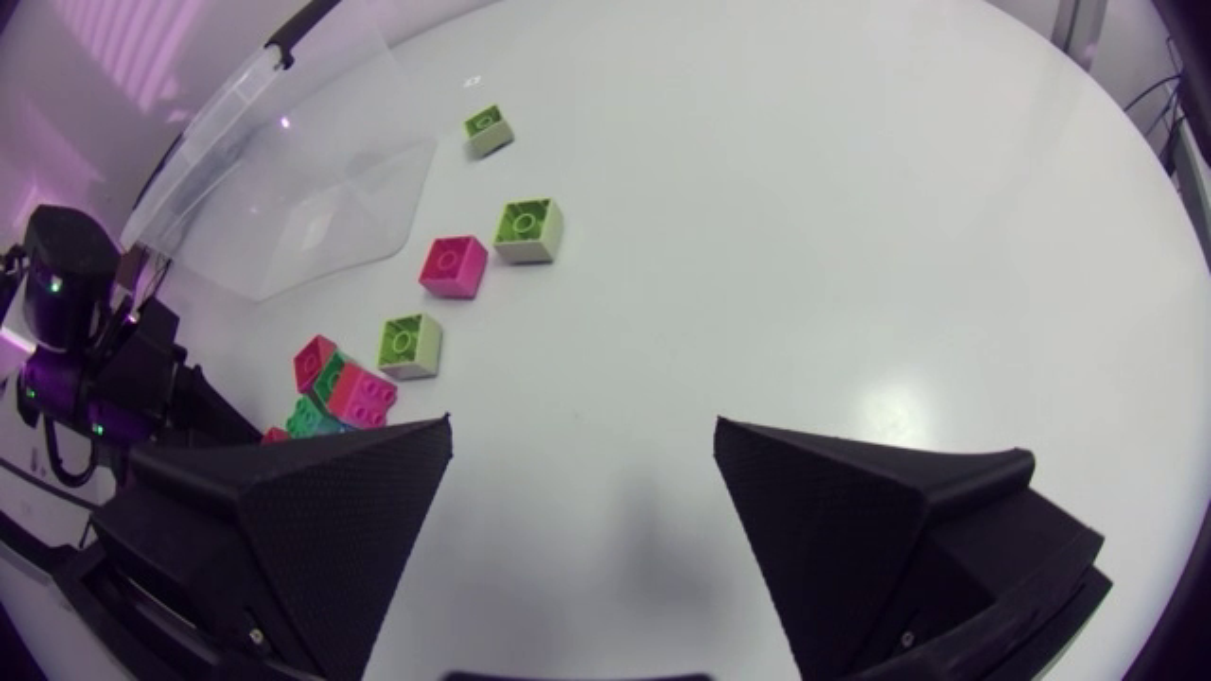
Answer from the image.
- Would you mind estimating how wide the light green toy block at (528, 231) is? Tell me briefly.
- About 3.9 cm.
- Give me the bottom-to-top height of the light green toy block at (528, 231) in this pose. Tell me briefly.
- It stands 2.0 cm high.
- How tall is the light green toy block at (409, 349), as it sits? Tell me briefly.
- Its top is 2.3 cm up.
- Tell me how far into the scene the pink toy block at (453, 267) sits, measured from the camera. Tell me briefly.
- It's roughly 24.6 cm from the lens.
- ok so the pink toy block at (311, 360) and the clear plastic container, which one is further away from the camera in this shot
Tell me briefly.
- That would be the pink toy block.
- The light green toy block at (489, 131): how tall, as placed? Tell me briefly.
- It's 2.2 cm tall.
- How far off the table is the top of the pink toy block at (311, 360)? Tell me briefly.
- It reaches 2.2 cm.
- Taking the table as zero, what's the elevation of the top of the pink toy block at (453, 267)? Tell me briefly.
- It reaches 2.2 cm.
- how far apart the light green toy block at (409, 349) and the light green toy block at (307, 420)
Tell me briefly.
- I'd say 9.7 cm.
